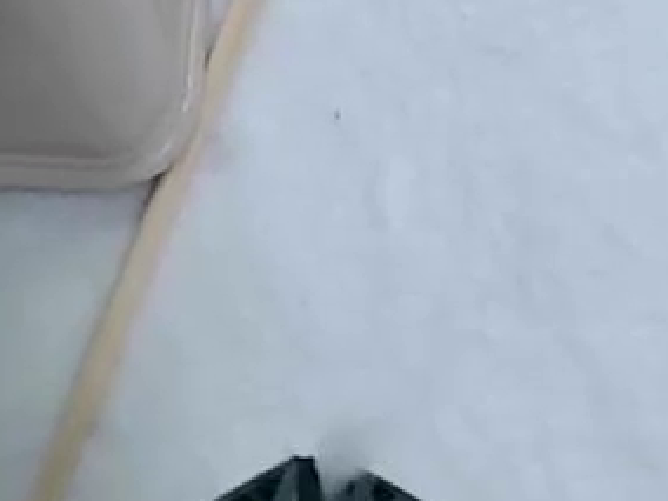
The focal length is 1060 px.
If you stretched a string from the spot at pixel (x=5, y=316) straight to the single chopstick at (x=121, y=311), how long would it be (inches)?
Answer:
0.9 inches
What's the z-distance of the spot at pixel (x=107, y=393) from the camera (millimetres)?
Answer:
210 millimetres
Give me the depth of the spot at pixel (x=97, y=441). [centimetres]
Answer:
20.8 centimetres
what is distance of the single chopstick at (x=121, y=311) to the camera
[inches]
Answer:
8.5 inches
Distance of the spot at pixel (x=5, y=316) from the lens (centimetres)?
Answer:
21.7 centimetres
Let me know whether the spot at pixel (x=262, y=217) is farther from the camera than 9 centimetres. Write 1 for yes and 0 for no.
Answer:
1
